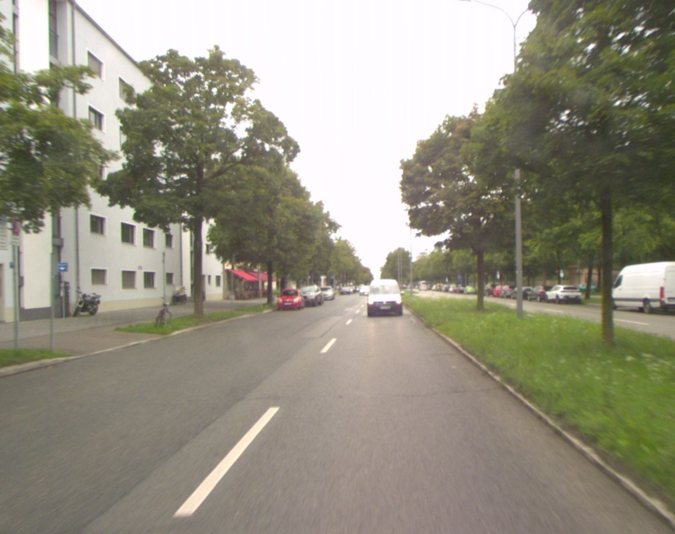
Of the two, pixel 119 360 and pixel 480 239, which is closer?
pixel 119 360

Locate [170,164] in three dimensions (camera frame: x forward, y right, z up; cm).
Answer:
(2463, -726, 447)

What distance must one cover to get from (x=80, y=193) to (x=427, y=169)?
14.1 m

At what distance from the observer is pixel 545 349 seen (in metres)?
10.5

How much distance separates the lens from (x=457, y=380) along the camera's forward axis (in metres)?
8.78

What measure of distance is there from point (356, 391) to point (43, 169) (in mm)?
7550

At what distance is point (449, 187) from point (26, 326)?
688 inches

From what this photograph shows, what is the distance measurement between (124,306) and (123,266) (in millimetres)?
2392

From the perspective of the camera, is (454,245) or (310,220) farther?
(310,220)

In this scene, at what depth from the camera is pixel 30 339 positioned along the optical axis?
17.7 m

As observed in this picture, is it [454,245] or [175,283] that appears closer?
[454,245]

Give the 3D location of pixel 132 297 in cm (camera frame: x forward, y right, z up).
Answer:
(3398, -1240, -195)

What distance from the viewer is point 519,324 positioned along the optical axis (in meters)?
14.6

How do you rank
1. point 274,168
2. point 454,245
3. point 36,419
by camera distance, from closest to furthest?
point 36,419 → point 454,245 → point 274,168

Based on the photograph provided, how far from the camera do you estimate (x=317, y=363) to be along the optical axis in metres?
11.6

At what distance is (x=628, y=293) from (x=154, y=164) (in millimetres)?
25220

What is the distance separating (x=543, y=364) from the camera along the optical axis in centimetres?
832

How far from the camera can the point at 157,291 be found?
38.0 meters

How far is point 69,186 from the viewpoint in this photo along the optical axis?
13393mm

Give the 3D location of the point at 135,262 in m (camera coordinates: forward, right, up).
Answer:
(34.62, -12.39, 0.22)

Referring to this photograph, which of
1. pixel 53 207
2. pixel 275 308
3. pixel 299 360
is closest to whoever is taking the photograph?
pixel 299 360

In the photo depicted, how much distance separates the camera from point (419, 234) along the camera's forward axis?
2497 cm

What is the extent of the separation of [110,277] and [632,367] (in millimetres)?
28831
